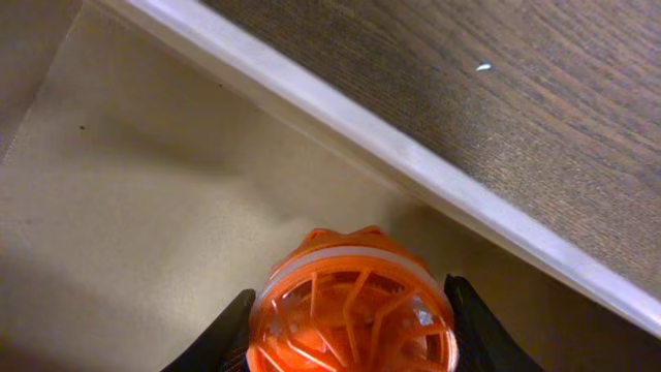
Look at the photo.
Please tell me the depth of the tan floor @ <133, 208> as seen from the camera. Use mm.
Around 134 mm

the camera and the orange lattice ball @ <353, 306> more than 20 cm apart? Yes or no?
No

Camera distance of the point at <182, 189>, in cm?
Around 13.4 cm

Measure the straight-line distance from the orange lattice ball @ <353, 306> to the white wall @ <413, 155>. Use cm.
Around 7.8 cm

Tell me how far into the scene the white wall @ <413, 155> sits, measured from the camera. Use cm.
Around 14.0 cm

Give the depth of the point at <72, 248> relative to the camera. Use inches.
Around 5.3 in

